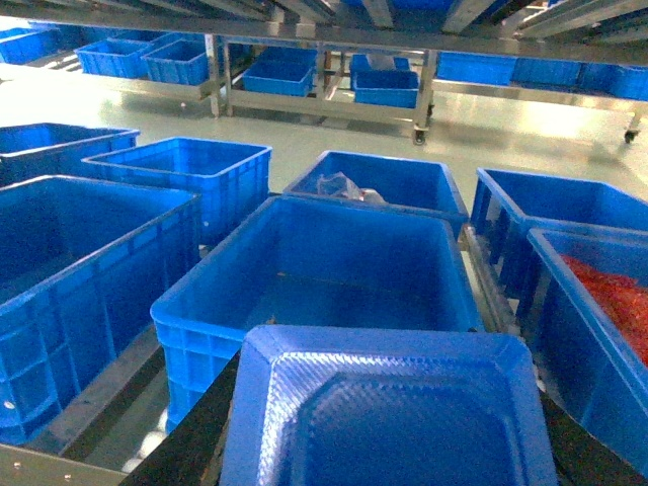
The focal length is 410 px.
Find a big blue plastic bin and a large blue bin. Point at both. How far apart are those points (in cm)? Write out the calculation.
Big blue plastic bin: at (426, 179), depth ≈ 115.4 cm
Large blue bin: at (358, 407), depth ≈ 6.1 cm
Gap across the image ≈ 34.4 cm
Depth gap = 115.4 - 6.1 = 109.3 cm
Total distance = √(gap across the image² + depth gap²) = √(34.4² + 109.3²) = 114.6 cm
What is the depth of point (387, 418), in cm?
6.1
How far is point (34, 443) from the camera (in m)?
0.411
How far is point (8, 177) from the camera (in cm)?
88.4
